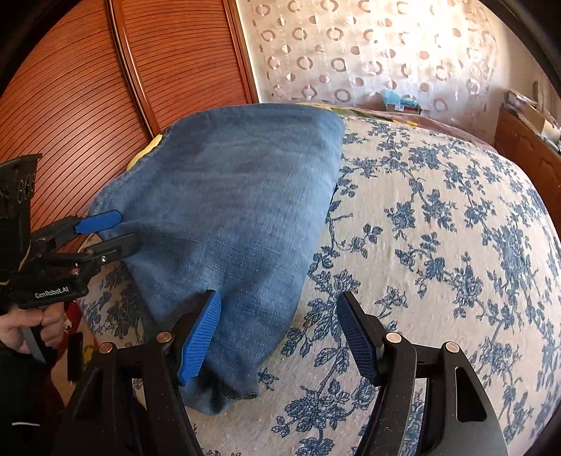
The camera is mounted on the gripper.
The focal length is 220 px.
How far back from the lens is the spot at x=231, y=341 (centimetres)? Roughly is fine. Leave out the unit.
11
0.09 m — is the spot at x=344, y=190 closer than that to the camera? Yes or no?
no
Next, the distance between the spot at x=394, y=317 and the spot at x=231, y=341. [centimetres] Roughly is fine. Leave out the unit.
10
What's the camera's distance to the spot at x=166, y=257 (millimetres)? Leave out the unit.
140
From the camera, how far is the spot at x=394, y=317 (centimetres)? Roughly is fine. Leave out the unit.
11
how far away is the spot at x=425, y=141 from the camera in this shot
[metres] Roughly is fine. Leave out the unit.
0.24
